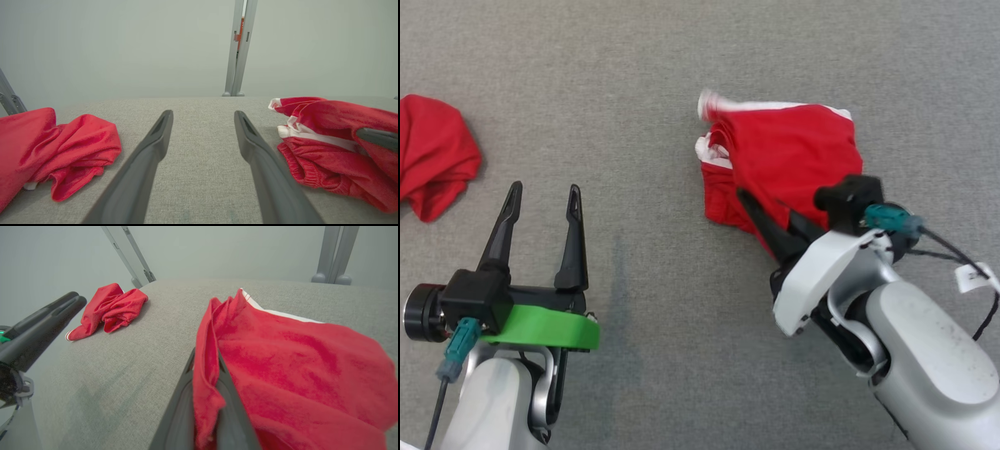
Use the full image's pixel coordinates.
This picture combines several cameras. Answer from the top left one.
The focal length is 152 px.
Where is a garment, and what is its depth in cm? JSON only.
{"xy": [330, 168], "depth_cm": 16.2}
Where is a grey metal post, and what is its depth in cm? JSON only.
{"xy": [239, 46], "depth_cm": 61.0}
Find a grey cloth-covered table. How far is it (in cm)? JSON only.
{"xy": [202, 174], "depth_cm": 19.8}
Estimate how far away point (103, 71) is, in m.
0.621
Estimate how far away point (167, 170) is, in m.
0.202
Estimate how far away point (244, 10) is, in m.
0.548
